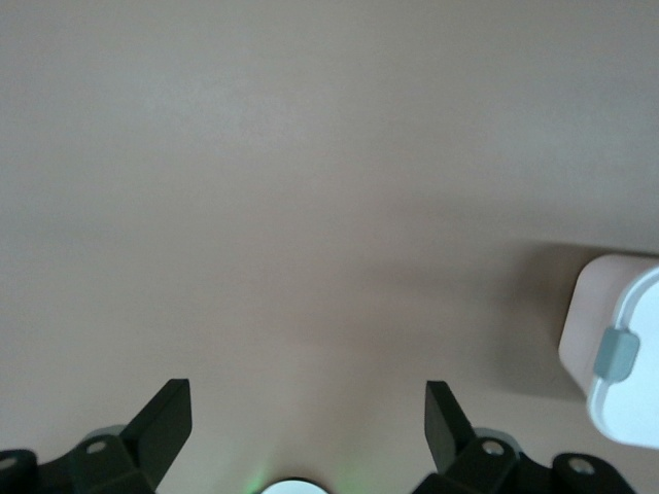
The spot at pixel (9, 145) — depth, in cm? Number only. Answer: 58
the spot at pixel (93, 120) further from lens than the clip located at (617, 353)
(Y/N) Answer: Y.
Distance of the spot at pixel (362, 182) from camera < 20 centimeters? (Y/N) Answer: N.
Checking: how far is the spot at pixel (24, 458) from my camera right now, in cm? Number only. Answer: 10
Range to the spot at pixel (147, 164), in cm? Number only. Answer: 58
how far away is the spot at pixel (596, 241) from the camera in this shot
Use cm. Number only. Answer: 58
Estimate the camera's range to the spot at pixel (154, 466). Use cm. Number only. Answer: 12
